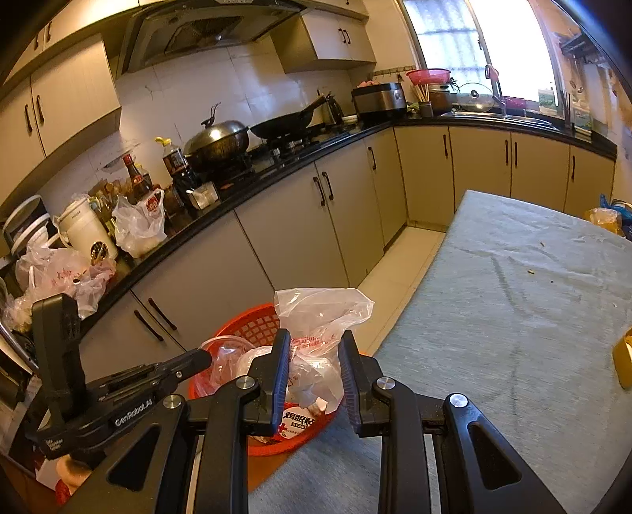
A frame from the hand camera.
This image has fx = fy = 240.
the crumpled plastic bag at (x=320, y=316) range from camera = 0.133m
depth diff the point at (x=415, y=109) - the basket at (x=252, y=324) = 0.873m
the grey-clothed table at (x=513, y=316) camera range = 0.202m
